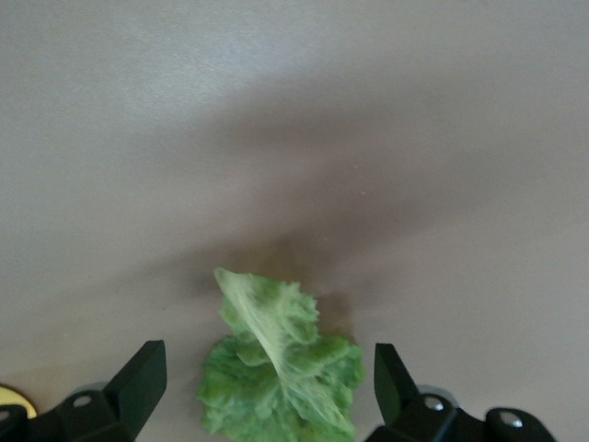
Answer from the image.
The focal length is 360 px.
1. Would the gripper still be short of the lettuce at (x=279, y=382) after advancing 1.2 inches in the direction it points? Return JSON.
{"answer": true}
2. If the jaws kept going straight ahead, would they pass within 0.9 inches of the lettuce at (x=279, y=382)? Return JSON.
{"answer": false}
